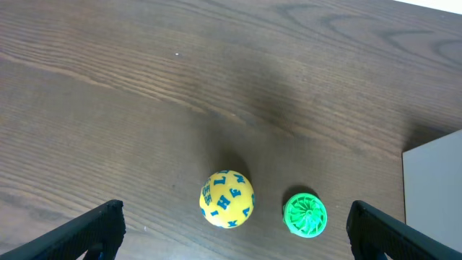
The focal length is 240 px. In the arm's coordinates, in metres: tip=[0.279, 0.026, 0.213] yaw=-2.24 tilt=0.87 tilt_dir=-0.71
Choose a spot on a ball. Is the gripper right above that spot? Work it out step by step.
Ball: pixel (227, 199)
Spot straight below the gripper: (223, 224)
Gap right in the picture ≈ 0.003 m
Gap up in the picture ≈ 0.025 m
Picture right, in the arm's axes = (cos(yaw), sin(yaw)) = (cos(-2.24), sin(-2.24)) = (-0.620, -0.784)
Picture up, in the arm's axes = (-sin(yaw), cos(yaw)) = (0.784, -0.620)
Move = gap right * picture right + gap up * picture up = 0.003 * (-0.620, -0.784) + 0.025 * (0.784, -0.620) = (0.018, -0.018) m
New position = tip + move = (0.279, 0.026) + (0.018, -0.018) = (0.297, 0.008) m
Length of the move = sqrt(0.018^2 + (-0.018)^2) = 0.025 m
Lined up (within 0.02 m)? 0.025 >= 0.02, so no
